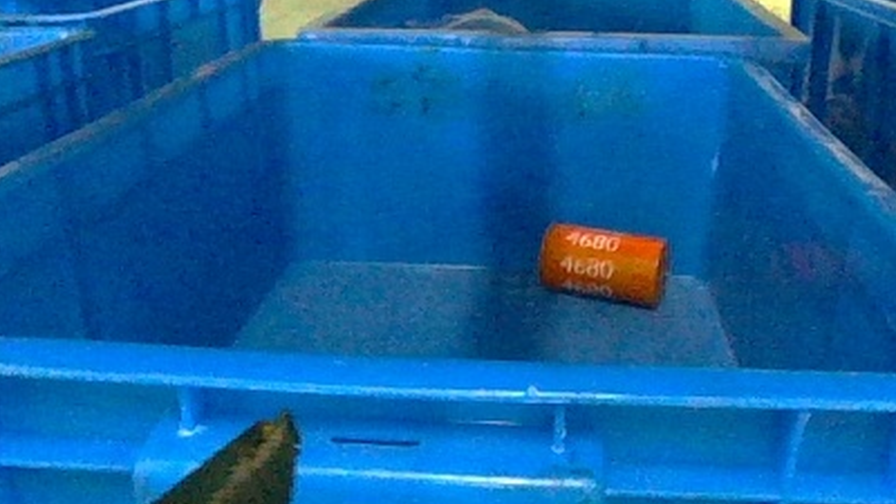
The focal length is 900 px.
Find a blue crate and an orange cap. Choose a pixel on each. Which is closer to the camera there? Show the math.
Blue crate: at (673, 502), depth ≈ 21.6 cm
Orange cap: at (619, 267), depth ≈ 57.3 cm
Depths: 21.6 < 57.3
Answer: blue crate
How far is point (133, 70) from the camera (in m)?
0.74
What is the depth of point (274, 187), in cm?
59.1
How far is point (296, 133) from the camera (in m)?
0.60
